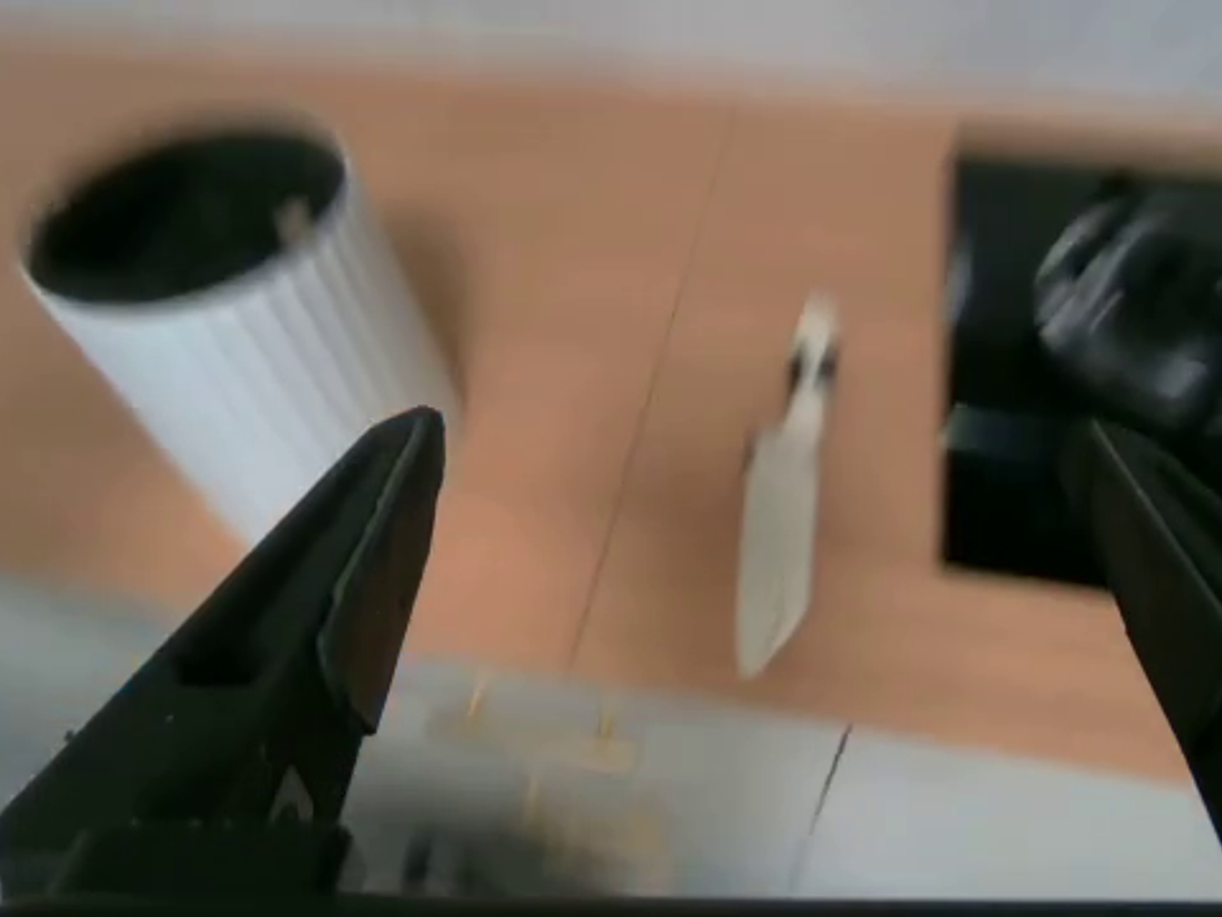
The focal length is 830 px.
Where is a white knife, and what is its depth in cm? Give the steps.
Location: (785, 459)
Opposite edges: (748, 482), (819, 490)
Span in pixels = sqrt((819 - 748)^2 + (490 - 482)^2) = 71 px
Actual span: about 4.1 cm
Distance from the camera = focal length * actual span / span in pixels = 830 * 4.1 / 71 = 47.9 cm
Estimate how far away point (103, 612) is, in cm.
48.0
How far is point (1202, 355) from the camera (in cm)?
52.4
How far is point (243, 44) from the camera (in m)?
0.821
